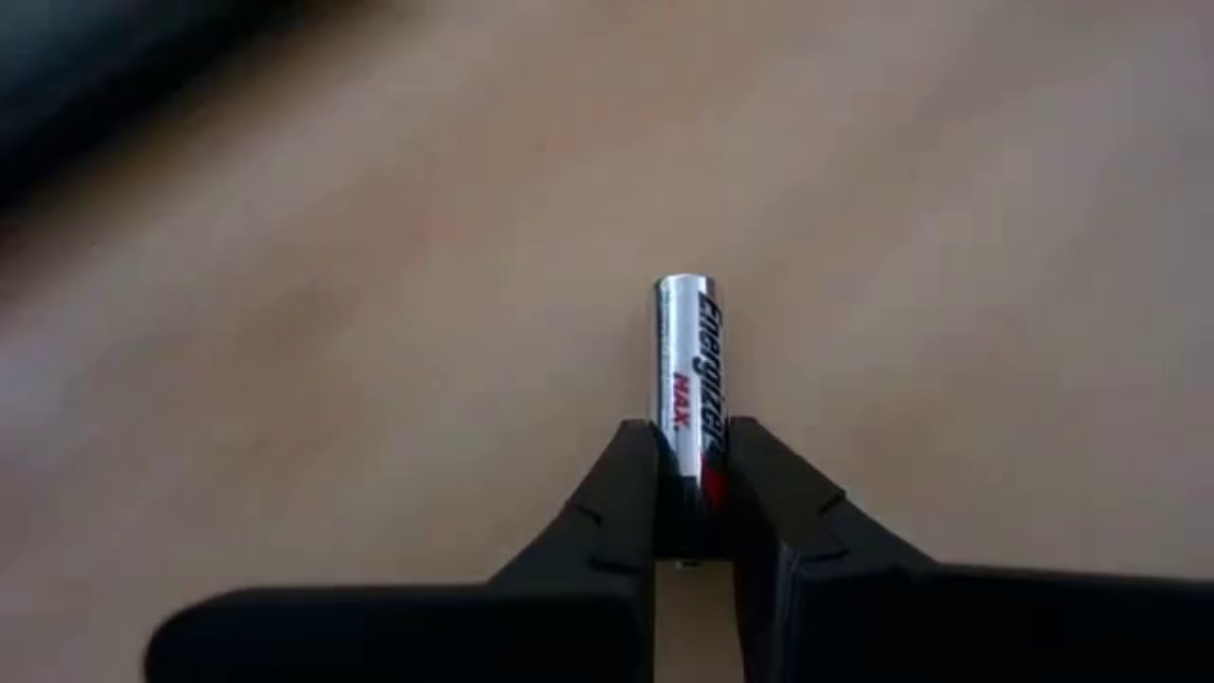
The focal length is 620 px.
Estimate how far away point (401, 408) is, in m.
0.117
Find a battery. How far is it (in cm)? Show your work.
Location: (689, 387)
Opposite edges: (688, 274), (688, 558)
Size in pixels = 558 - 274 = 284 px
True size ≈ 4.8 cm
Distance = focal length × true size / size in pixels = 620 × 4.8 / 284 = 10.5 cm
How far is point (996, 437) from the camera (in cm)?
10.7
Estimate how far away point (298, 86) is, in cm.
14.3
